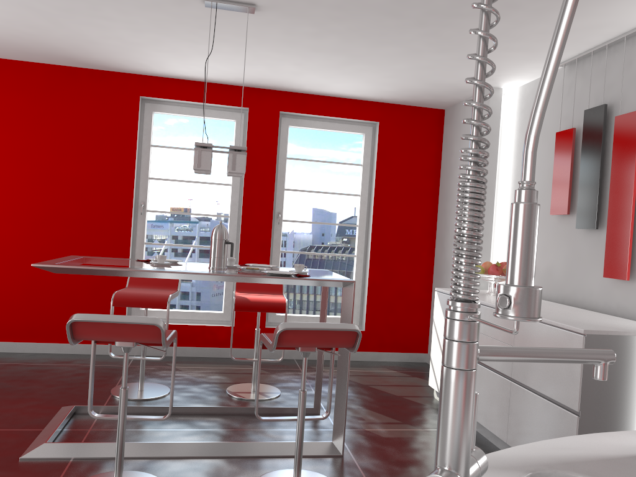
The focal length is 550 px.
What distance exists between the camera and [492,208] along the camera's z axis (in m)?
4.74

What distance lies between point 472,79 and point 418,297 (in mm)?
5132

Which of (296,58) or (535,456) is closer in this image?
(535,456)

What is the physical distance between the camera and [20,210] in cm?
492

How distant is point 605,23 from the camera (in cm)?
324

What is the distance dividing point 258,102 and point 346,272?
189 centimetres

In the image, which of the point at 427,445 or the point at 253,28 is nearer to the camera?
the point at 427,445

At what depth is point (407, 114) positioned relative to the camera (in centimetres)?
557

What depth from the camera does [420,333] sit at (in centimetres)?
565

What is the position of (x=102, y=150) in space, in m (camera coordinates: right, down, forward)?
(-1.97, -0.80, 5.04)

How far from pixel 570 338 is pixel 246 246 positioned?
325cm

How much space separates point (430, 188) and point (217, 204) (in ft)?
7.04

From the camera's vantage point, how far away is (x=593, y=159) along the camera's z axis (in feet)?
11.8

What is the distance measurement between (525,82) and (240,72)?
239 cm

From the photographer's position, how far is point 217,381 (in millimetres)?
4465

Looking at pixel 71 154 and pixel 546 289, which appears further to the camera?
pixel 71 154

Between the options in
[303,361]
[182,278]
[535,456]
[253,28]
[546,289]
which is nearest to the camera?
[535,456]

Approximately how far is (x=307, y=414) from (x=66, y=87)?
3.57 metres

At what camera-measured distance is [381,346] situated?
5.57 m

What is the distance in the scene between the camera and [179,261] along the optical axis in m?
3.57

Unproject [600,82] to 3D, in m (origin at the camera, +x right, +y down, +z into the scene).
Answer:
(1.87, -1.03, 3.65)

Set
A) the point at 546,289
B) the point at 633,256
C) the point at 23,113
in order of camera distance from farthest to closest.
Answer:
the point at 23,113, the point at 546,289, the point at 633,256

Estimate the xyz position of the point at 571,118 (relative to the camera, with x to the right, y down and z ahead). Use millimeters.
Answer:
(1810, -857, 3929)
